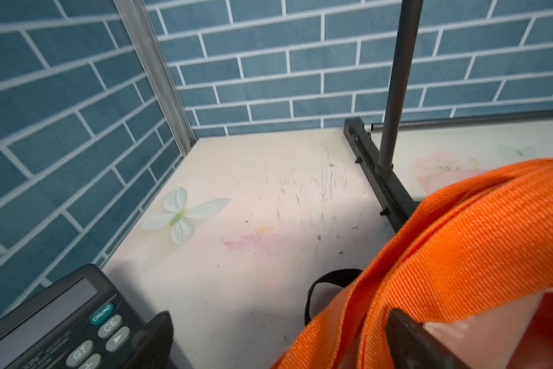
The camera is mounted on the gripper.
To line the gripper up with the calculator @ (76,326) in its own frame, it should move 159 millimeters left and 79 millimeters down.
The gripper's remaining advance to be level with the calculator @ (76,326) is 44 millimeters.
